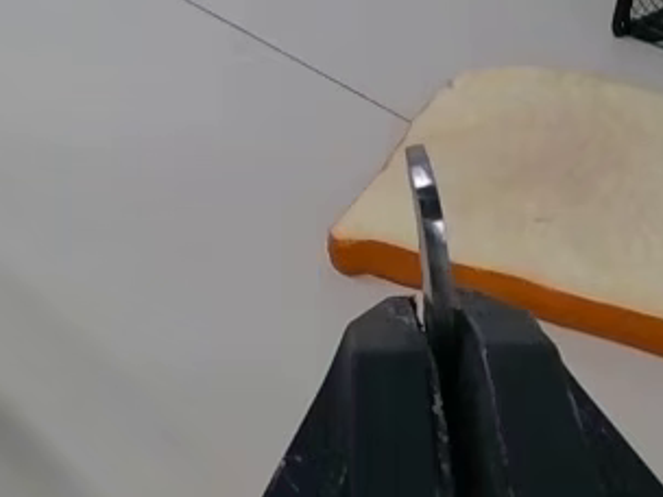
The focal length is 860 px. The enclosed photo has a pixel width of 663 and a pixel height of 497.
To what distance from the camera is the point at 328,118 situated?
1.062ft

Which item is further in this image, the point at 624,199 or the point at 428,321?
the point at 624,199

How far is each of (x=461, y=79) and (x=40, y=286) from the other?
0.171m

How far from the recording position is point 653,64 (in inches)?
14.54

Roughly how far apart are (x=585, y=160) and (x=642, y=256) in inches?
1.97

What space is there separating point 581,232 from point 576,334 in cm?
3.3

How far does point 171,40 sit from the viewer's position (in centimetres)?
37.3

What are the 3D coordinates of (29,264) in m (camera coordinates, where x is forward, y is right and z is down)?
(0.249, -0.088, 0.005)

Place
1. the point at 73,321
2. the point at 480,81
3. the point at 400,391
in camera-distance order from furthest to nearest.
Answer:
the point at 480,81
the point at 73,321
the point at 400,391

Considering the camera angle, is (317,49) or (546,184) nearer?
(546,184)

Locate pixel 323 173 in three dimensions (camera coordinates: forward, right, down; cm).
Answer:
(29.5, -0.2, -2.6)

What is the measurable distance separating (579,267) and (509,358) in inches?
6.66

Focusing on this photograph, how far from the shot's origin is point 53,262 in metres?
0.251

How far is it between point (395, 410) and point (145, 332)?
0.550 feet

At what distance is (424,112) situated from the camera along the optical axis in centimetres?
30.3

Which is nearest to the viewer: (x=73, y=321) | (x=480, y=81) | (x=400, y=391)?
(x=400, y=391)

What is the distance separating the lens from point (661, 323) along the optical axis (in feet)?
0.734

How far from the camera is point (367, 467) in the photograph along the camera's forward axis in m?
0.066

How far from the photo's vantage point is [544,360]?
78 mm

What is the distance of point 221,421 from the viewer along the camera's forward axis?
0.206m

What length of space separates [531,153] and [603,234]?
44 mm

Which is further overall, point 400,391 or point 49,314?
point 49,314

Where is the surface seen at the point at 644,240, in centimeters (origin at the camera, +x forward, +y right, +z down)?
(24.8, 9.1, -0.2)
